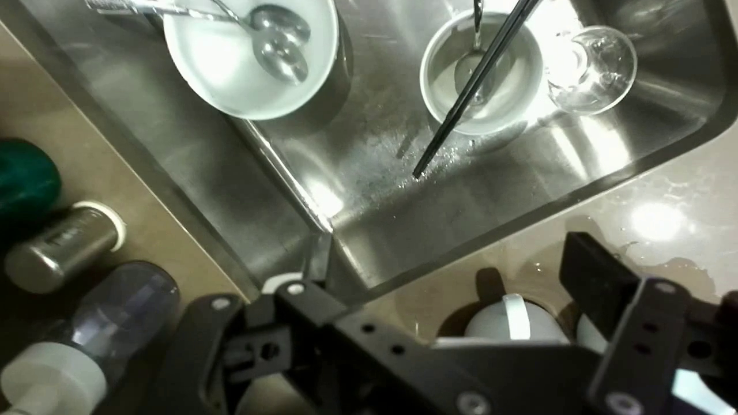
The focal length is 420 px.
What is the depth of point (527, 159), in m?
0.473
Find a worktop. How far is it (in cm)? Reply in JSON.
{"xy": [708, 191], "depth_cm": 29.1}
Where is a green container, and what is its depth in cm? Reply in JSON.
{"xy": [25, 176], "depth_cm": 31.8}
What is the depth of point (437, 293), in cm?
34.8
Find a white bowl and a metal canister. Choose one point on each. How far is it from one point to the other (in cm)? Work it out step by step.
White bowl: pixel (213, 74), depth ≈ 42.8 cm
Metal canister: pixel (64, 248), depth ≈ 31.1 cm
Offset in the image plane ≈ 17.8 cm
Depth offset = 42.8 - 31.1 = 11.7 cm
Straight-line distance = √(offset in the image plane² + depth offset²) = √(17.8² + 11.7²) = 21.3 cm
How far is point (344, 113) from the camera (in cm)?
48.5
